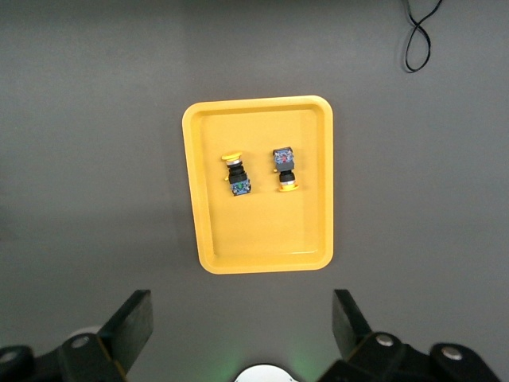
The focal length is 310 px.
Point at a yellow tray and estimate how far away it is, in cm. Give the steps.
Location: (267, 230)
Edges: (256, 99), (266, 271)
Apparent size = √((266 - 256)² + (271 - 99)²) = 172 px
Physical size ≈ 33.0 cm
Distance = focal length · physical size / apparent size = 310 · 33.0 / 172 = 59.5 cm
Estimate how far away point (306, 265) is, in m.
0.610
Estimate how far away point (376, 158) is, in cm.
57.6
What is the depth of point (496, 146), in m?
0.563
